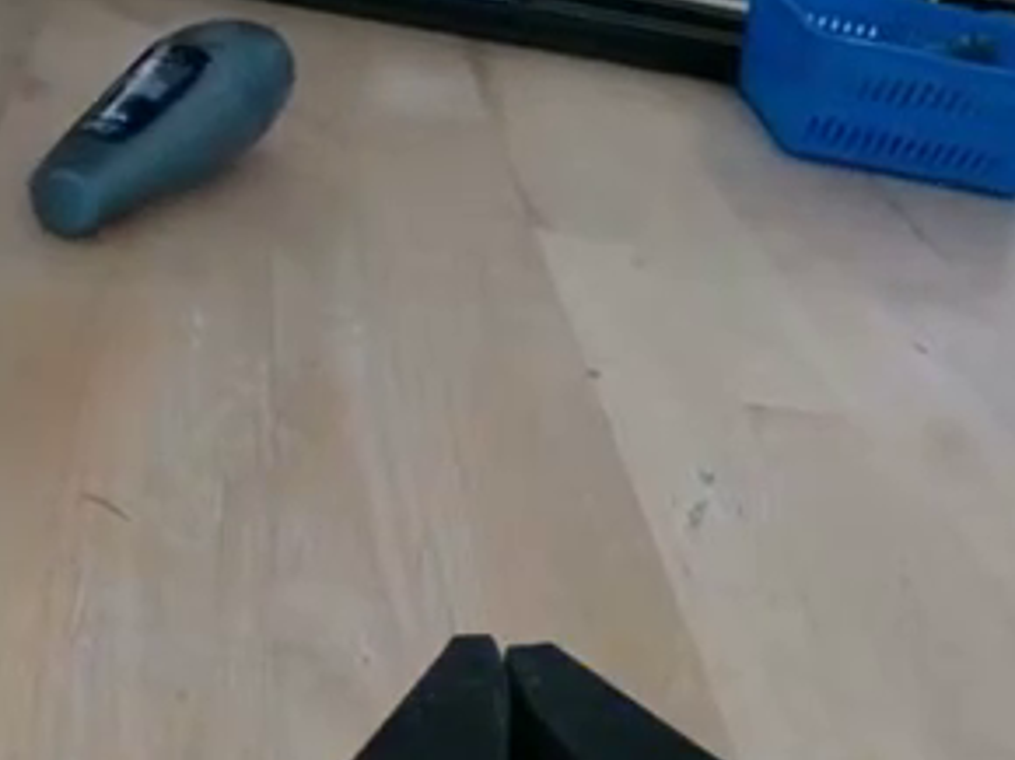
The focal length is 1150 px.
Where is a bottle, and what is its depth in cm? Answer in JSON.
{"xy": [159, 124], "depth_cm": 35.1}
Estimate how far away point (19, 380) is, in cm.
28.4
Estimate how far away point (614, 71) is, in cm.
57.1
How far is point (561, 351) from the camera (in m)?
0.349
